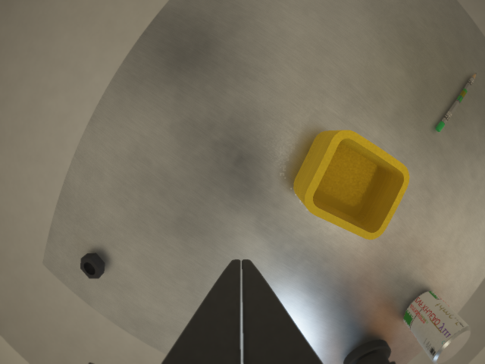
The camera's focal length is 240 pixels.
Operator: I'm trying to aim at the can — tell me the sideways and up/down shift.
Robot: Move 275 millimeters right and 172 millimeters down.
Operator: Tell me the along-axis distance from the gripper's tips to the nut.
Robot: Around 115 millimeters to go.
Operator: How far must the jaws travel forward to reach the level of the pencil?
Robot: 116 millimeters or so.
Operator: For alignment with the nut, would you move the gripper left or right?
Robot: Left!
